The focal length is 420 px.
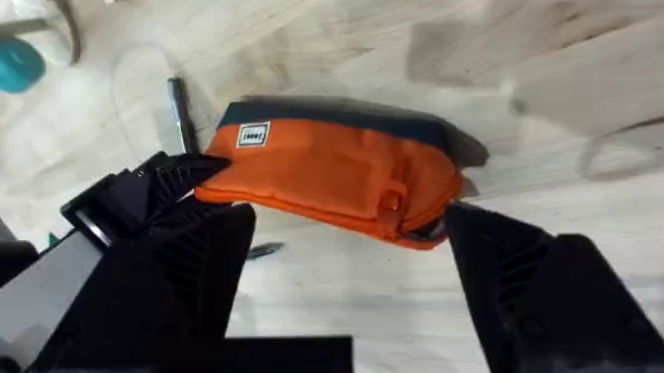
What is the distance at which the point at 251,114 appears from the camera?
0.361 meters

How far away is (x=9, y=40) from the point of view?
0.449 metres

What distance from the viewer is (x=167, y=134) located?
0.487 m

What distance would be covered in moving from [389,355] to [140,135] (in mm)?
396

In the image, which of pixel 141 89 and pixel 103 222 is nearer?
pixel 103 222

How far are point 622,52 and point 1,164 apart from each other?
0.970 meters

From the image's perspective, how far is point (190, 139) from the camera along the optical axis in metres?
0.469

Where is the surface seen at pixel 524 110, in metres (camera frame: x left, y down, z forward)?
(-0.126, -0.050, 0.270)

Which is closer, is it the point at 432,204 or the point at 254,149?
the point at 432,204

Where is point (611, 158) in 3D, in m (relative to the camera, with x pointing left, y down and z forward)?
(-0.176, -0.018, 0.257)

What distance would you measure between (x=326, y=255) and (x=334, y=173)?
0.185 metres

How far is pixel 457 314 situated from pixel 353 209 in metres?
0.193

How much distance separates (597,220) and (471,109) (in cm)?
11.5

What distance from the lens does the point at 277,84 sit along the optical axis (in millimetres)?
366

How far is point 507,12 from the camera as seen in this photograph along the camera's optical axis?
9.76 inches

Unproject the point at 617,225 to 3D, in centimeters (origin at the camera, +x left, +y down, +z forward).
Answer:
(-19.2, 2.7, 27.5)

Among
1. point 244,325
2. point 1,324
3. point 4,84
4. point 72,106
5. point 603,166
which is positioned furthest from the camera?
point 244,325

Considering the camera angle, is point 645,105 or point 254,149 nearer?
point 645,105

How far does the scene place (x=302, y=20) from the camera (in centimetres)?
32.3

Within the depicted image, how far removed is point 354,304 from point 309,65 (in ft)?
0.873

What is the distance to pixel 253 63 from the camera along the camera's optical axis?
36.9cm

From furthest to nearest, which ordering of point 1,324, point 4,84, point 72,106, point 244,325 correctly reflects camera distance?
point 244,325
point 72,106
point 4,84
point 1,324

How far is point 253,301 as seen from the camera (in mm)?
576
